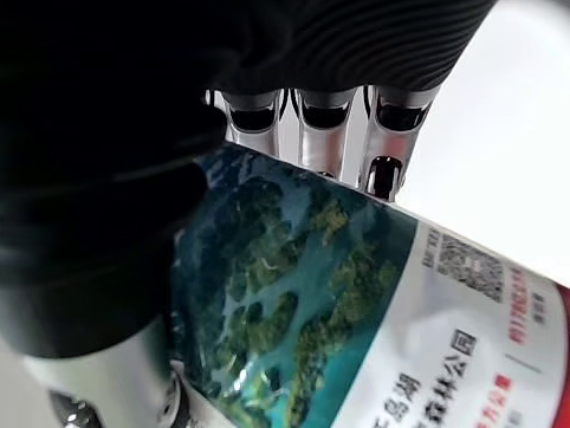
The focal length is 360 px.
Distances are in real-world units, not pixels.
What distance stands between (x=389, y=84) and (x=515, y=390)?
2.68 inches

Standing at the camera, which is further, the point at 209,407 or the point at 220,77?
the point at 209,407

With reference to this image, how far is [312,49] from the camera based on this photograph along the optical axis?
0.211 ft

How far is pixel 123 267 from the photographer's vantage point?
5.5cm

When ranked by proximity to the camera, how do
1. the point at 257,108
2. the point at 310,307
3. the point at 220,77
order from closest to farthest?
the point at 220,77 < the point at 310,307 < the point at 257,108

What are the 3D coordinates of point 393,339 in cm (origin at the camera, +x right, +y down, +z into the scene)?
(2.2, 2.5, 7.1)

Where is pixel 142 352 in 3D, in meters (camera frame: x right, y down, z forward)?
(-0.026, 0.025, 0.065)

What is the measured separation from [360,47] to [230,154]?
0.149 feet

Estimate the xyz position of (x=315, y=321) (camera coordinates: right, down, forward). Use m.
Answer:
(0.006, 0.022, 0.074)

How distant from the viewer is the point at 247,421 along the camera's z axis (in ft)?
0.24

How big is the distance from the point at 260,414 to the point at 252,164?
58mm

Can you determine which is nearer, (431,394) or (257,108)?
(431,394)

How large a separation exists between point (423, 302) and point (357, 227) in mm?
21

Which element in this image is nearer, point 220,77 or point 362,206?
point 220,77

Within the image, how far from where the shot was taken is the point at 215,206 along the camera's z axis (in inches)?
3.41

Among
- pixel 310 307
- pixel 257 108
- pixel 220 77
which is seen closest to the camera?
pixel 220 77

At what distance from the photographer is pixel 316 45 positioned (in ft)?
0.21

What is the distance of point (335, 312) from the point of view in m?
0.07

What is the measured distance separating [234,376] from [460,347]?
0.05m

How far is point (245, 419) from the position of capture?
0.07 metres

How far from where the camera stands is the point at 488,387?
6.7 centimetres

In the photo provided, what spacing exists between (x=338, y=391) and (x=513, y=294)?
45mm

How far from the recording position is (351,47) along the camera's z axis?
0.07 m
